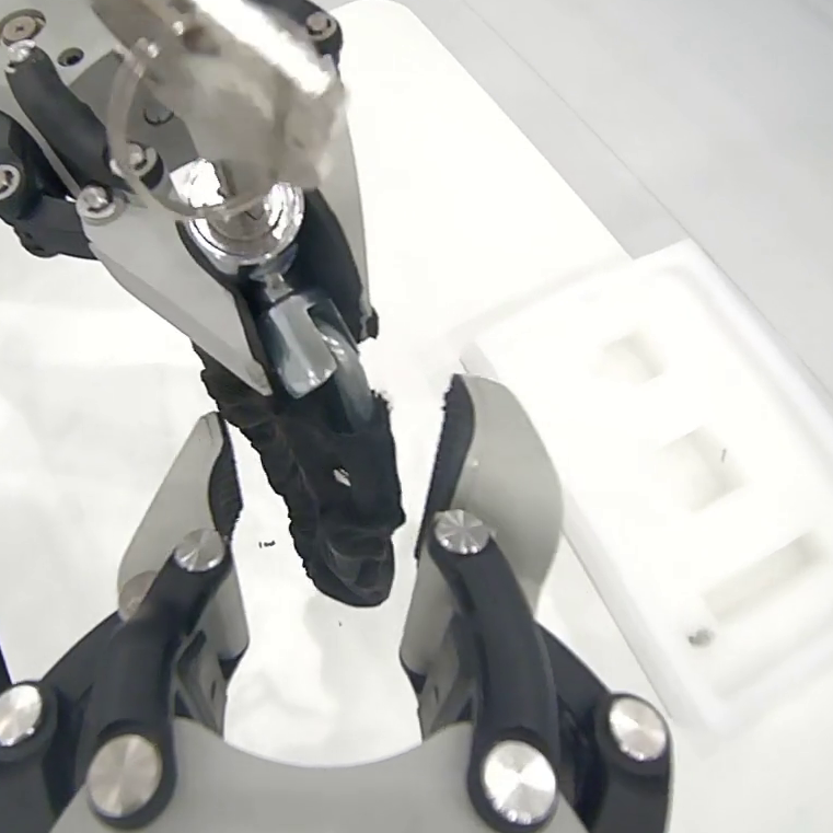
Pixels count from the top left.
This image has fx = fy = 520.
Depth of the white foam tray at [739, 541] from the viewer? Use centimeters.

Approximately 35.0cm.

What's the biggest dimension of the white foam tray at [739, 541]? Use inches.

That's around 12.2in.

